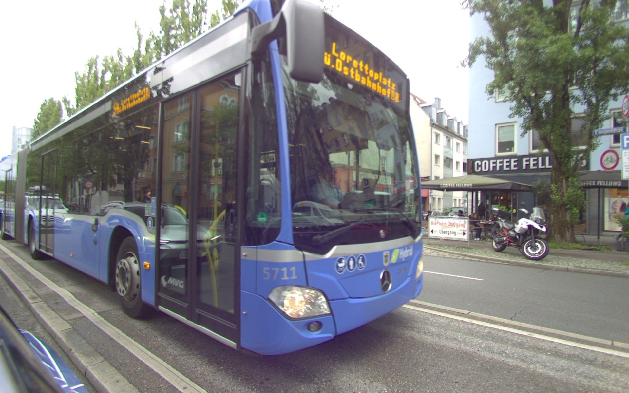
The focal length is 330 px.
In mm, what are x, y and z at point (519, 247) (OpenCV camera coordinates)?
(6103, 1472, 9503)

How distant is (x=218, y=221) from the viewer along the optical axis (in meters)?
5.48

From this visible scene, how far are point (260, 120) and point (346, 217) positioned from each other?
1188 mm

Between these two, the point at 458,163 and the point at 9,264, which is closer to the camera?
the point at 9,264

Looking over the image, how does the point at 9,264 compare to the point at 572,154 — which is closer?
the point at 9,264

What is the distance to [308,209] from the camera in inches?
170

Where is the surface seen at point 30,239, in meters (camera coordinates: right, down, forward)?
(-6.42, 1.00, 7.52)

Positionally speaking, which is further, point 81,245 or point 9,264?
point 9,264

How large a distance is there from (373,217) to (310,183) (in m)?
1.32

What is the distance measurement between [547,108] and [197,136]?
1234 cm

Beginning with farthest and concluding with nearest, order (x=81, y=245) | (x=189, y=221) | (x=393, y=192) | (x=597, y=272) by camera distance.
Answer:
(x=597, y=272) → (x=81, y=245) → (x=393, y=192) → (x=189, y=221)

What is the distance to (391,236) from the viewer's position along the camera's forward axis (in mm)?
3771

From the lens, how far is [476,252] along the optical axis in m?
10.2

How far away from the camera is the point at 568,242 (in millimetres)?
12125

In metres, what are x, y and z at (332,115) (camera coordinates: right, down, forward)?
(0.25, -0.85, 3.59)

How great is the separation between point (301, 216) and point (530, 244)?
29.3 feet

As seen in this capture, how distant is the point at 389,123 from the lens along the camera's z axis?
13.8 feet

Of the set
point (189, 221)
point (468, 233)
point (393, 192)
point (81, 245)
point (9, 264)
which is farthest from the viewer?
point (468, 233)

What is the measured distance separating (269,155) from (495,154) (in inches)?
808

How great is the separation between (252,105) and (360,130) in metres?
1.81

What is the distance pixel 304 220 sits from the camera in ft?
9.03

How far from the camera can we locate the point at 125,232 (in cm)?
379

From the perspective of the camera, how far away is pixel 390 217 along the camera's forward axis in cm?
396
